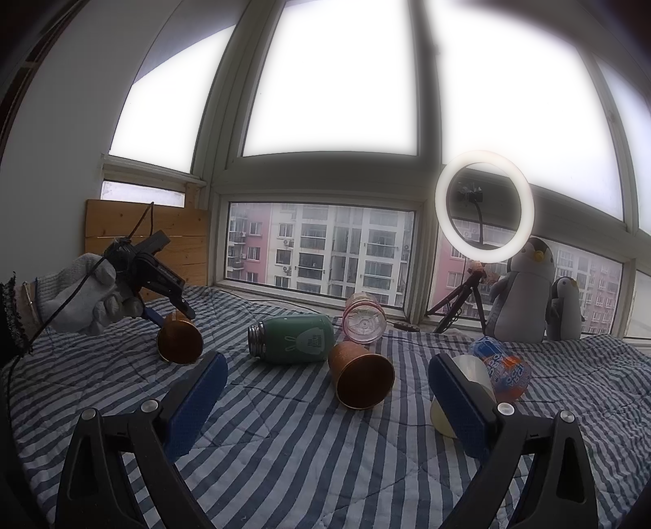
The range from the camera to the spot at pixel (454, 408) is 3.1 inches.
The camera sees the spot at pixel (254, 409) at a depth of 9.9 inches.
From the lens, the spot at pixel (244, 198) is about 31.4 inches away.
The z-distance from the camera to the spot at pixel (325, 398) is 11.4 inches.
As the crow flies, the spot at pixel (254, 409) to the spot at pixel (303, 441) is 2.9 inches.
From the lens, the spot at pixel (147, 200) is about 23.6 inches away.
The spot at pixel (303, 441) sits 8.3 inches from the camera.
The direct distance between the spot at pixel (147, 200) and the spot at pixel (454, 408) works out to 33.3 inches.
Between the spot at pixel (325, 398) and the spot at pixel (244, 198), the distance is 28.5 inches.
